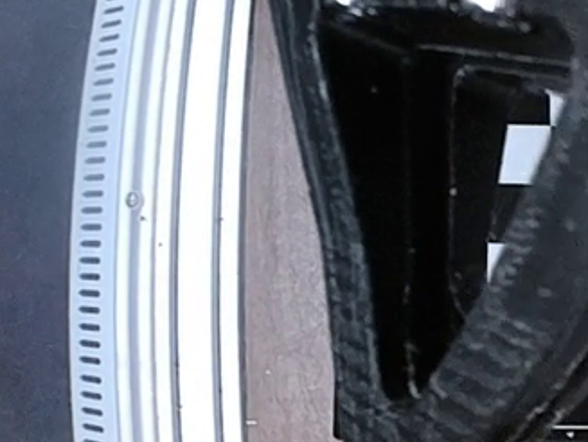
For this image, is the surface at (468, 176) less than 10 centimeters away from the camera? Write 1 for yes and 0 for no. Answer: 1
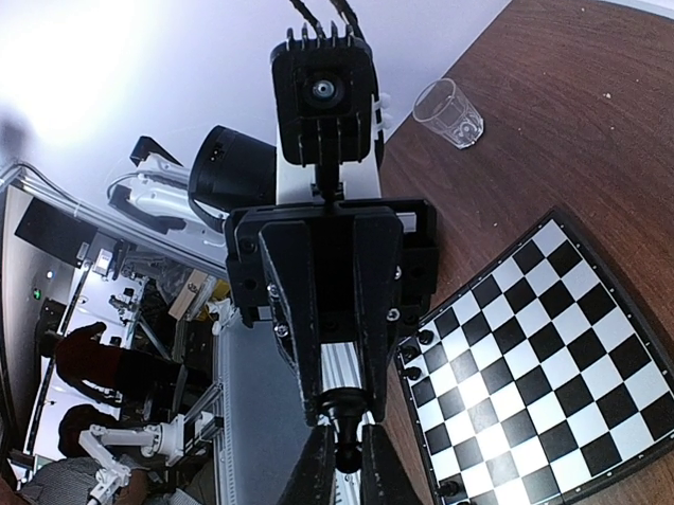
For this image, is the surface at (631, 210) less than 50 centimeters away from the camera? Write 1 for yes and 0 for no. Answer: 1
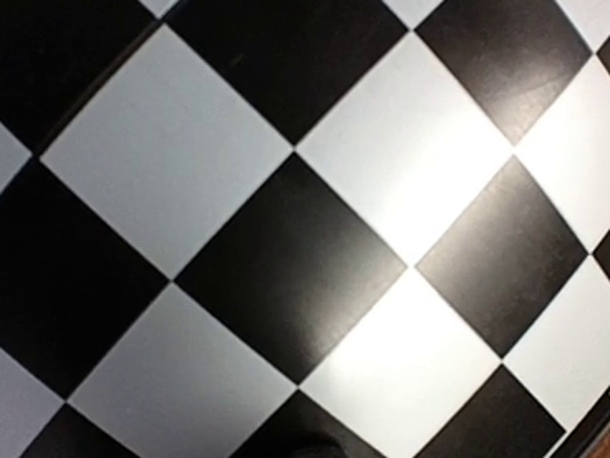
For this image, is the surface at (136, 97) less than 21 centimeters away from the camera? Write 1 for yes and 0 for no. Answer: 1
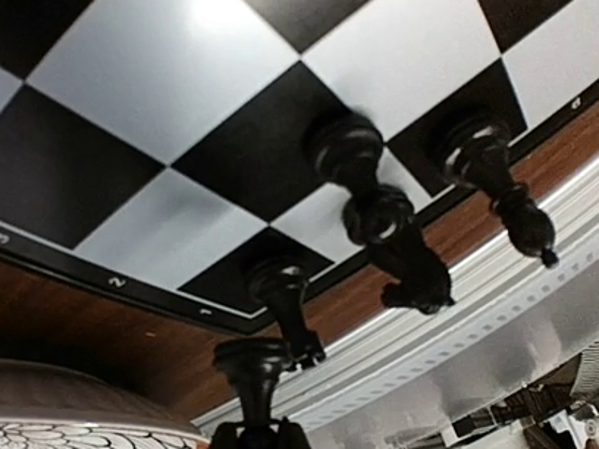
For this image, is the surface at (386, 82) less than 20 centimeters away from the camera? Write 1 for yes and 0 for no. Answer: 1
